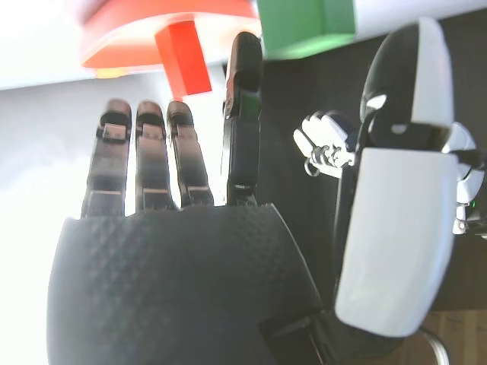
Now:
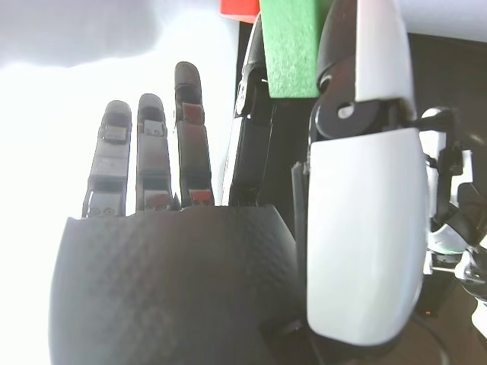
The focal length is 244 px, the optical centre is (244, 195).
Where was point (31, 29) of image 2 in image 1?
[84, 138]
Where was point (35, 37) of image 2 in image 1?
[87, 142]
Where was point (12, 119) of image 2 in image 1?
[81, 199]
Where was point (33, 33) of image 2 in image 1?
[85, 140]
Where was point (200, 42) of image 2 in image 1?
[200, 109]
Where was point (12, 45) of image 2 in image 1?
[74, 151]
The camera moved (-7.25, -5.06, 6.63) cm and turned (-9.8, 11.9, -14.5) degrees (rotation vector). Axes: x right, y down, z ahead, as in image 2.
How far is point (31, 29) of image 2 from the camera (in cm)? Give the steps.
In image 1: (84, 138)
Lens distortion: too large to triangulate
Depth by eye: about 26.4 cm
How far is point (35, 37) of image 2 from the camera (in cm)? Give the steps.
In image 1: (87, 142)
Lens distortion: too large to triangulate
Depth by eye: about 27.0 cm
